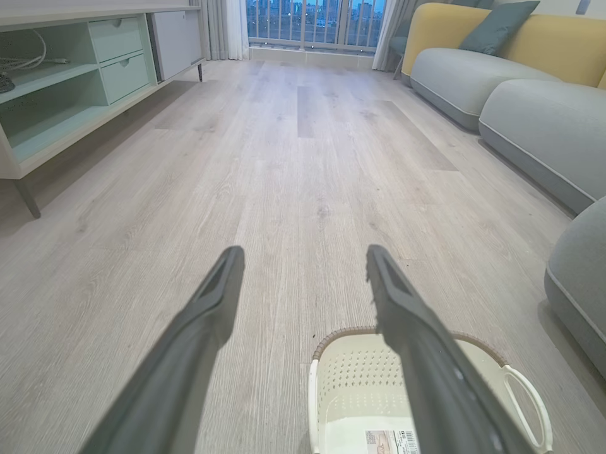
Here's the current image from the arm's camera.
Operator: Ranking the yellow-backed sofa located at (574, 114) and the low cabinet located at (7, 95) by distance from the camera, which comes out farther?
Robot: the yellow-backed sofa
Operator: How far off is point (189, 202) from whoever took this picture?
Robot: 3.5 ft
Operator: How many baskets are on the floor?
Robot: There is one basket on the floor.
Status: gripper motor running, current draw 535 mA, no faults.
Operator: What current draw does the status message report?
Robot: The reported current draw is 535 mA.
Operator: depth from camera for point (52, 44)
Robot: 3.5 ft
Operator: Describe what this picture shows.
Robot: A gripper's two fingers reach out over a light wood floor in a living room, with furniture along both sides and a window at the far end.
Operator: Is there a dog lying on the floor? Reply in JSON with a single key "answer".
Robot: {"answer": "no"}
